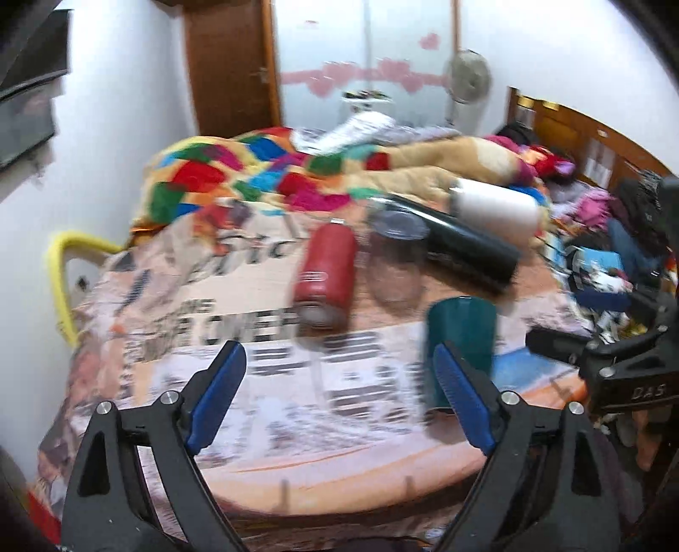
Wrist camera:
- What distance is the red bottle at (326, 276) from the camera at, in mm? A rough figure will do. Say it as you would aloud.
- two hundred thirty-five millimetres
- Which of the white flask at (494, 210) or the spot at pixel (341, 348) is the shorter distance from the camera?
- the spot at pixel (341, 348)
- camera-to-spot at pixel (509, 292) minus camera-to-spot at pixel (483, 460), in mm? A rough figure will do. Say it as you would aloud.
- one hundred twenty-three millimetres
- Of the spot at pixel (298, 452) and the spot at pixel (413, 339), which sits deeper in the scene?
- the spot at pixel (413, 339)
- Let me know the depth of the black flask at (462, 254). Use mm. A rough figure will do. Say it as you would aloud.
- two hundred sixty-eight millimetres
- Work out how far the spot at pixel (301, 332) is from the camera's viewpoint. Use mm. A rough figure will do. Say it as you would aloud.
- two hundred sixty-one millimetres
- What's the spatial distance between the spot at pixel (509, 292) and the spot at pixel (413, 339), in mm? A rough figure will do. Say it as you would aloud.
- one hundred fifty millimetres
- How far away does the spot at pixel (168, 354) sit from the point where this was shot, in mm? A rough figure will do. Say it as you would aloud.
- two hundred forty-six millimetres
